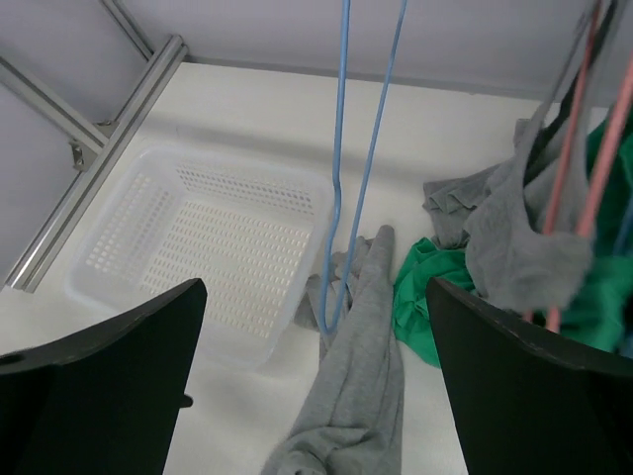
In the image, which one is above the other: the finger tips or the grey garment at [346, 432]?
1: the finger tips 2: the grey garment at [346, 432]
1

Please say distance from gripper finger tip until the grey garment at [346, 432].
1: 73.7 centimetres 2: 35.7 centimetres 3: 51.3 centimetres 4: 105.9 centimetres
2

